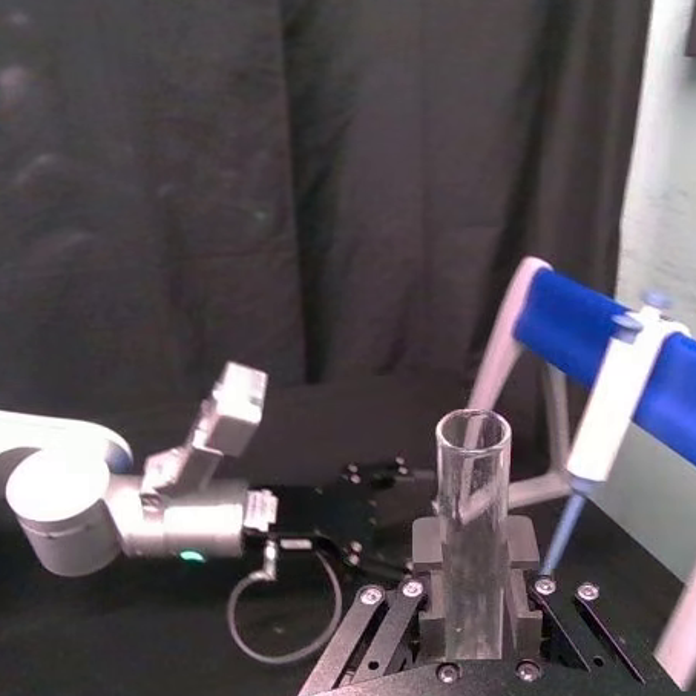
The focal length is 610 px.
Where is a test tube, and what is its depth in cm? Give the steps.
Position in the image: (474, 436)
Endpoints: (442, 534), (505, 534)
Size in pixels = 505 - 442 = 63 px
True size ≈ 1.5 cm
Depth = focal length * true size / size in pixels = 610 * 1.5 / 63 = 14.5 cm
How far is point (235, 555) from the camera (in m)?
0.439
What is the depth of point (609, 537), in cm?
62.4
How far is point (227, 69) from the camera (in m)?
0.678
